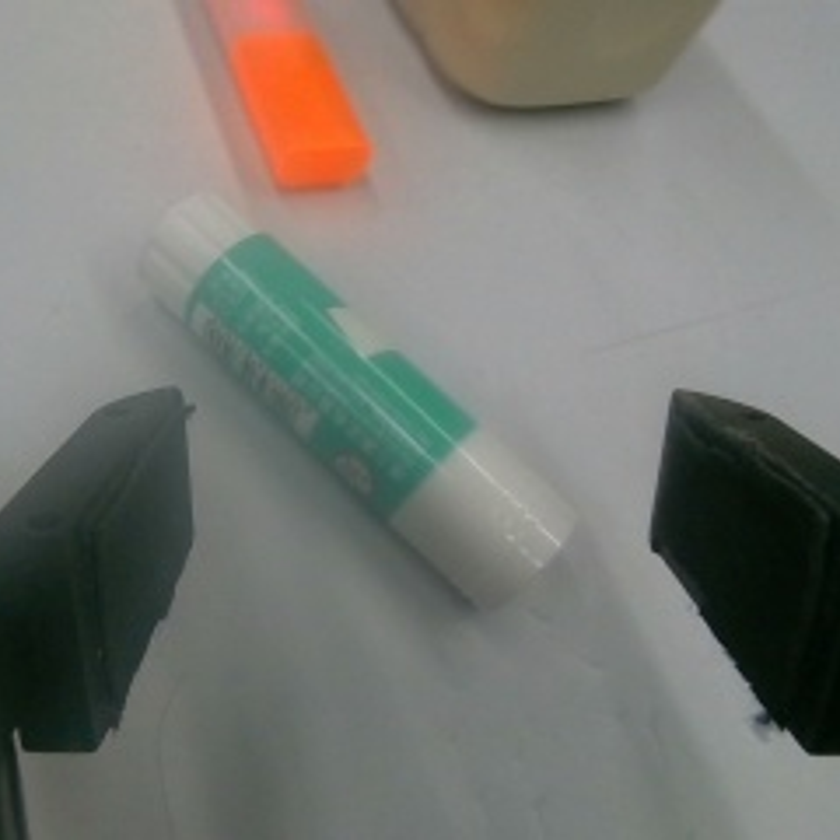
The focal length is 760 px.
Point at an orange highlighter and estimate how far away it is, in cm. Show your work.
Position in the image: (299, 96)
Opposite edges: (242, 108), (335, 69)
Apparent size = √((335 − 242)² + (108 − 69)²) = 101 px
Real size ≈ 2.5 cm
Distance from the camera = focal length × real size / apparent size = 760 × 2.5 / 101 = 18.8 cm
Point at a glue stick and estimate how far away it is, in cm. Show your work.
Position in the image: (358, 400)
Opposite edges: (165, 217), (540, 575)
Apparent size = √((540 − 165)² + (575 − 217)²) = 518 px
Real size ≈ 9.6 cm
Distance from the camera = focal length × real size / apparent size = 760 × 9.6 / 518 = 14.1 cm
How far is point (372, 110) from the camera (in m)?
0.21
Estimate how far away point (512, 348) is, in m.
0.18
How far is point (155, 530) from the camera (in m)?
0.09
